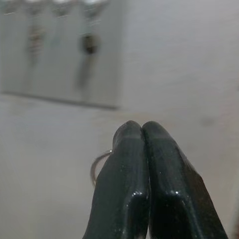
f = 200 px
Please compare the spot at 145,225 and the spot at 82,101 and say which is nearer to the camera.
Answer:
the spot at 145,225
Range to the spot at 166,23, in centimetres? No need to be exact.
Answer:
36 cm
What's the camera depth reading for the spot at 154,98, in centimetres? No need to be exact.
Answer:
41 cm
